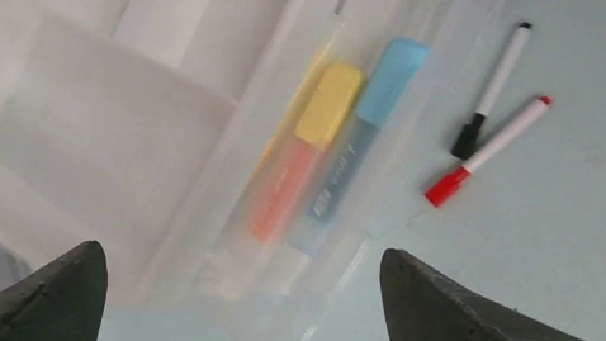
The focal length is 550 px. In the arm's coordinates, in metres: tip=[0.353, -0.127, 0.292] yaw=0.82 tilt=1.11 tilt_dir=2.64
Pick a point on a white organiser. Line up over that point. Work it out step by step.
White organiser: pixel (126, 22)
Going straight down, the gripper lands at: (418, 276)
Gap right in the picture: about -0.074 m
Gap up in the picture: about 0.104 m
Picture right, in the arm's axes = (cos(yaw), sin(yaw)) = (cos(0.82), sin(0.82)) = (0.682, 0.731)
Picture up, in the arm's axes = (-sin(yaw), cos(yaw)) = (-0.731, 0.682)
Move = gap right * picture right + gap up * picture up = -0.074 * (0.682, 0.731) + 0.104 * (-0.731, 0.682) = (-0.126, 0.017) m
New position = tip + move = (0.353, -0.127) + (-0.126, 0.017) = (0.227, -0.110) m
Distance to move = sqrt((-0.126)^2 + 0.017^2) = 0.127 m
Lined up before the move (within 0.02 m)? 0.127 >= 0.02, so no
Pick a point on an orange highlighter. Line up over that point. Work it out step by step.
Orange highlighter: pixel (282, 192)
Going straight down, the gripper lands at: (418, 276)
Gap right in the picture: about -0.042 m
Gap up in the picture: about 0.043 m
Picture right, in the arm's axes = (cos(yaw), sin(yaw)) = (cos(0.82), sin(0.82)) = (0.682, 0.731)
Picture up, in the arm's axes = (-sin(yaw), cos(yaw)) = (-0.731, 0.682)
Move = gap right * picture right + gap up * picture up = -0.042 * (0.682, 0.731) + 0.043 * (-0.731, 0.682) = (-0.060, -0.001) m
New position = tip + move = (0.353, -0.127) + (-0.060, -0.001) = (0.293, -0.128) m
Distance to move = sqrt((-0.060)^2 + (-0.001)^2) = 0.060 m
Lined up before the move (within 0.02 m)? 0.060 >= 0.02, so no
